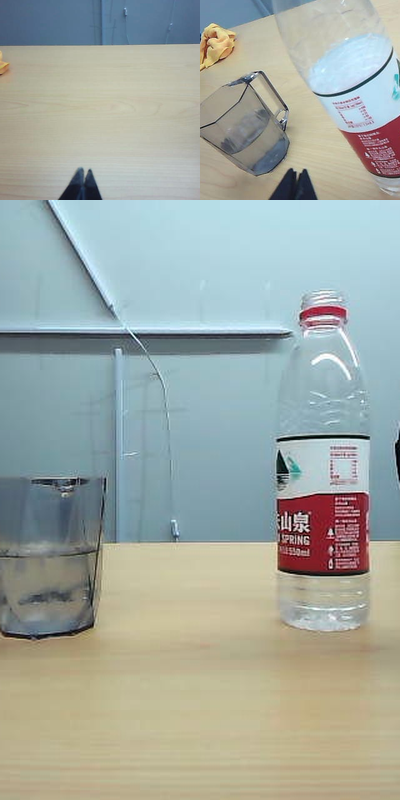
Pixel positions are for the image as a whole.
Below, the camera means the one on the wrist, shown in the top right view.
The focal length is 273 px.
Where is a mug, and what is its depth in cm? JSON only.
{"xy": [243, 126], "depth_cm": 30.0}
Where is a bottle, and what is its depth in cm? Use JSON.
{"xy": [357, 76], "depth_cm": 16.0}
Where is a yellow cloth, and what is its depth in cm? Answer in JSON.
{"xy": [214, 45], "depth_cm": 83.5}
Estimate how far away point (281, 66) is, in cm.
57.2
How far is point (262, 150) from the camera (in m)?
0.323
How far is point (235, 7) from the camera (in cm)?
234.9
